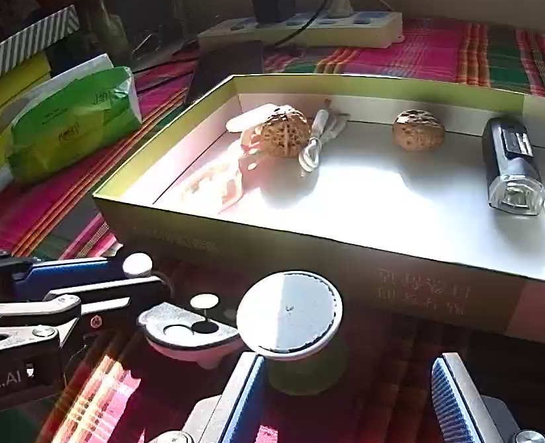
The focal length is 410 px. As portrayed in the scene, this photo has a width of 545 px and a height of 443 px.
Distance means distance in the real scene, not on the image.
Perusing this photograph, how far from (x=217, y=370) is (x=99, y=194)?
11.5cm

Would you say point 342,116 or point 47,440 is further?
point 342,116

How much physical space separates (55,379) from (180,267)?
4.14 inches

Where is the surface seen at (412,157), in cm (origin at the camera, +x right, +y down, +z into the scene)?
(8.0, -3.8, 22.6)

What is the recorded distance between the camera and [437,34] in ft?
1.368

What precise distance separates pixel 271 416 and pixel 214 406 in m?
0.051

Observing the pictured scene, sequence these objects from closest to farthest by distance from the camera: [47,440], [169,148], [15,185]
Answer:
[47,440], [169,148], [15,185]

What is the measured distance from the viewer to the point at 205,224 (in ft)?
0.554

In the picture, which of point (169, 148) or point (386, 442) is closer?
point (386, 442)

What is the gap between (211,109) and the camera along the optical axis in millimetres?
277

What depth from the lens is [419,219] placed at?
0.616ft

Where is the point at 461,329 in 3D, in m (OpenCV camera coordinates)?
(0.071, 0.041, 0.139)

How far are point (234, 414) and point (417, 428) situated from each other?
67 mm

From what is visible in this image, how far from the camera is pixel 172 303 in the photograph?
16.8 centimetres

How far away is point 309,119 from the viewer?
28.5cm

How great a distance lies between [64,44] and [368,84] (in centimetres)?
54.2

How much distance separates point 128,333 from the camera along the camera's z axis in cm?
17.9

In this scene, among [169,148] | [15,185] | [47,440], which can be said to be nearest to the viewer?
[47,440]

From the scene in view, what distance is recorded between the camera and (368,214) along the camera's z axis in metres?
0.199

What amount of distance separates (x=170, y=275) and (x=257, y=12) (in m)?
0.392

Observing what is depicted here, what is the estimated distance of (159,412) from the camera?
14.4 cm

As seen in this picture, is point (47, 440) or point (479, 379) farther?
point (47, 440)

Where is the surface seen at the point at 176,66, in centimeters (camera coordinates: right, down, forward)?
(-13.0, -20.1, 49.4)
